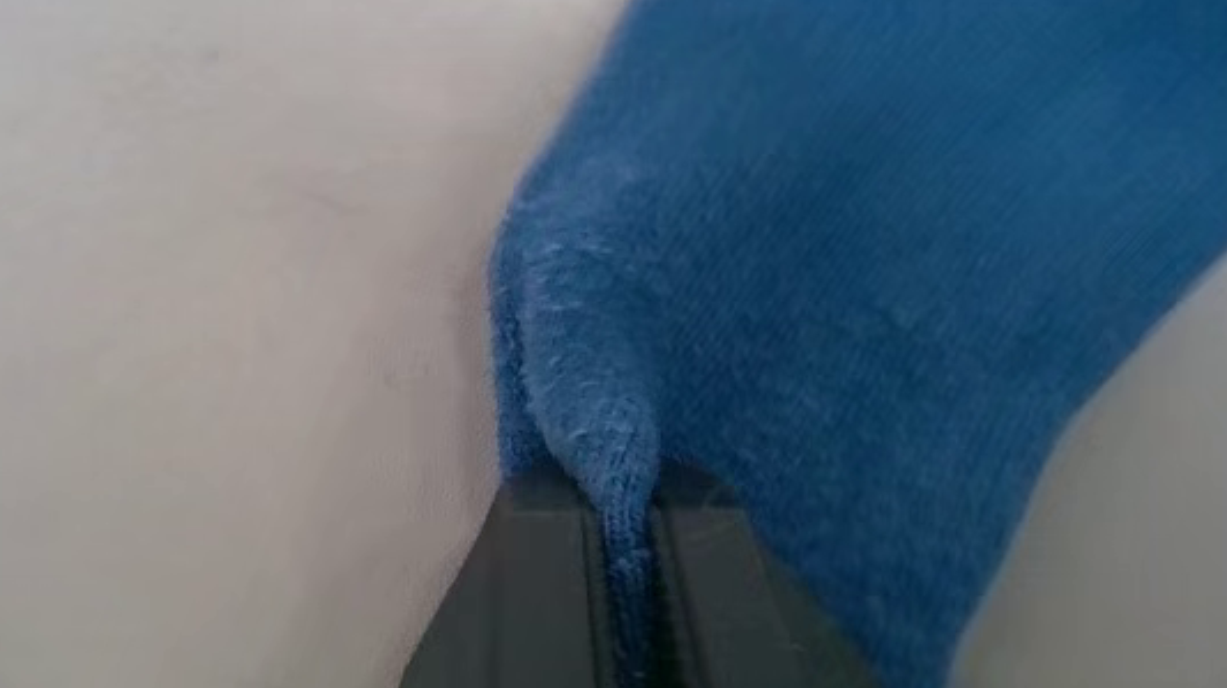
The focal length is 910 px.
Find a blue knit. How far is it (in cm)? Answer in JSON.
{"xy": [898, 153], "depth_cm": 11.7}
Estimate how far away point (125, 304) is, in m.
0.111
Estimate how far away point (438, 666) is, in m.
0.064
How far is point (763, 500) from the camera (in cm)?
9.3
